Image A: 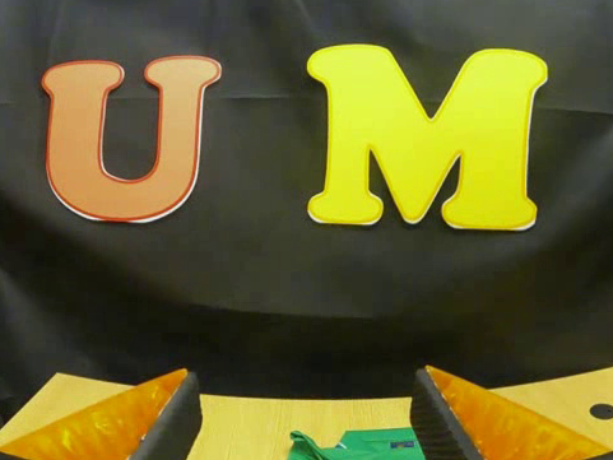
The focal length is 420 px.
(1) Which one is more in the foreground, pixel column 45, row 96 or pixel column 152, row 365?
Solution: Pixel column 45, row 96.
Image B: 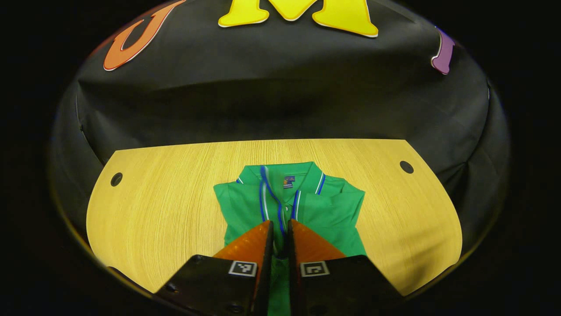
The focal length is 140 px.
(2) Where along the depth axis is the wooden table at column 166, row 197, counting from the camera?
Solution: Approximately 185 mm.
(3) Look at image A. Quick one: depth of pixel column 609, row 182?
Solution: Approximately 483 mm.
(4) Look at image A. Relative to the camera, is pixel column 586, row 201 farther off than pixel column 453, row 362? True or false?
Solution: False.
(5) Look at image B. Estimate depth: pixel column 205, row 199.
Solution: Approximately 197 mm.
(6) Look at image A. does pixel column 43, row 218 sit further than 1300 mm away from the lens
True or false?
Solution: False.
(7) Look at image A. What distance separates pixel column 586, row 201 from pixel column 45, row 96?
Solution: Approximately 832 mm.
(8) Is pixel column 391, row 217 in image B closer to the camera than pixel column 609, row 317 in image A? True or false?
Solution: True.
